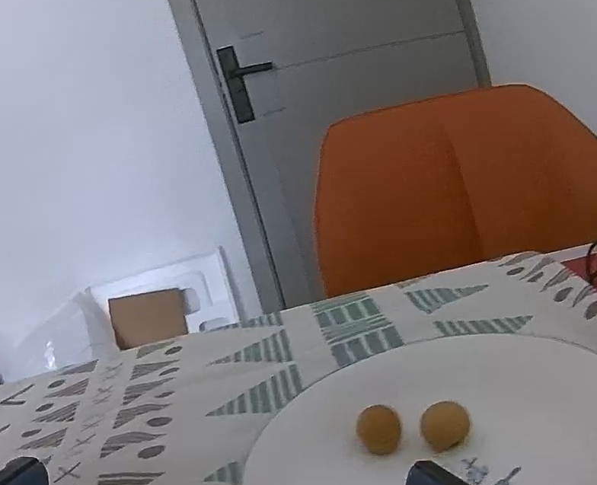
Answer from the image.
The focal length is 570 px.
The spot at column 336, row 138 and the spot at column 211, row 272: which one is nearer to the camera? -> the spot at column 336, row 138
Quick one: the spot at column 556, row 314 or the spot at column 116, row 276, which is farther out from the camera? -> the spot at column 116, row 276
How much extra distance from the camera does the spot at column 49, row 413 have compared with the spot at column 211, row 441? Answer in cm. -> ~10.1 cm
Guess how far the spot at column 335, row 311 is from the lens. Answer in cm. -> ~52.2 cm
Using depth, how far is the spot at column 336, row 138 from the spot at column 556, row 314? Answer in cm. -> ~45.8 cm
